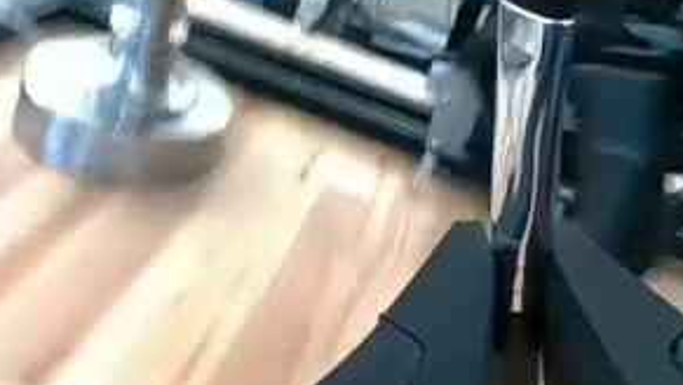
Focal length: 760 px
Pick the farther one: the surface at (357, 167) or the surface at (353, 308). Looking at the surface at (357, 167) and the surface at (353, 308), the one further back is the surface at (357, 167).
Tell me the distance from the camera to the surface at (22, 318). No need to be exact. From the lens, the surface at (22, 318) is about 14 in away.
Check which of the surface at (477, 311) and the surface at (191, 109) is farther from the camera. Of the surface at (477, 311) and the surface at (191, 109), the one with the larger depth is the surface at (191, 109).
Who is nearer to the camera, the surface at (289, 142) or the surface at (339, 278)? In the comparison between the surface at (289, 142) and the surface at (339, 278), the closer to the camera is the surface at (339, 278).
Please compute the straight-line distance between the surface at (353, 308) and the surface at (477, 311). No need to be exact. The actual distance between the surface at (353, 308) and the surface at (477, 311) is close to 14 in.
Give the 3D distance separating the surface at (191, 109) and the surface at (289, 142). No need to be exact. The surface at (191, 109) and the surface at (289, 142) are 4 in apart.
